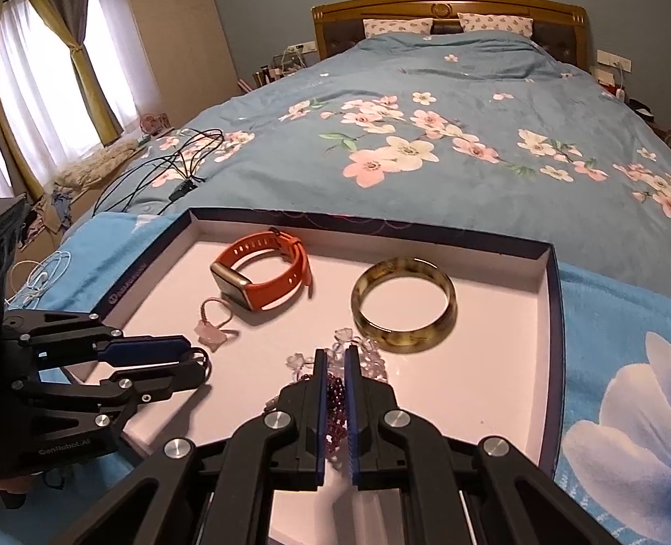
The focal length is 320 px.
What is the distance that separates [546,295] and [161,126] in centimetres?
270.0

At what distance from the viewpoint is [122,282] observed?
0.223m

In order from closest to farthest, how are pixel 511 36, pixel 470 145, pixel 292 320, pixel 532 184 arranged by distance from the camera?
pixel 292 320 → pixel 532 184 → pixel 470 145 → pixel 511 36

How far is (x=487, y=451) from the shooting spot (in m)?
0.061

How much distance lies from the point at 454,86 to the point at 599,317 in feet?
2.974

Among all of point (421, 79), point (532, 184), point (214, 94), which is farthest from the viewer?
point (214, 94)

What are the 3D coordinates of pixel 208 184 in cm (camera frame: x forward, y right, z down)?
(53.7, -23.1, -16.2)

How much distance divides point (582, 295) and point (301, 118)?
2.017 feet

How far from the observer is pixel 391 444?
0.233 feet

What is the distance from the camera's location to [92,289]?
0.273 metres

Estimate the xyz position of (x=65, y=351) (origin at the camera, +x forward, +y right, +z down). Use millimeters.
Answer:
(138, -163, 47)

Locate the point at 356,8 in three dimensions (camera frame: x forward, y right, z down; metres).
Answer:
(1.589, 0.143, -1.765)

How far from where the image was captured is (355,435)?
7.5 centimetres

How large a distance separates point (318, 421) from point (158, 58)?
8.827ft

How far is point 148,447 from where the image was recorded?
0.145 m

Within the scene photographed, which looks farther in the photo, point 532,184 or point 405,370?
point 532,184

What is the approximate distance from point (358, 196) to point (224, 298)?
249mm

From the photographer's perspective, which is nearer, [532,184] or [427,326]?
[427,326]

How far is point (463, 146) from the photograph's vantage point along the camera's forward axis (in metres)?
0.492

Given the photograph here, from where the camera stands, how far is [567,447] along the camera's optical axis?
4.18 inches

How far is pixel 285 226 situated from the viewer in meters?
0.241

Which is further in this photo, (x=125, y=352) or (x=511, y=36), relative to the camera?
(x=511, y=36)

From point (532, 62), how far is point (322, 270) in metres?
1.604
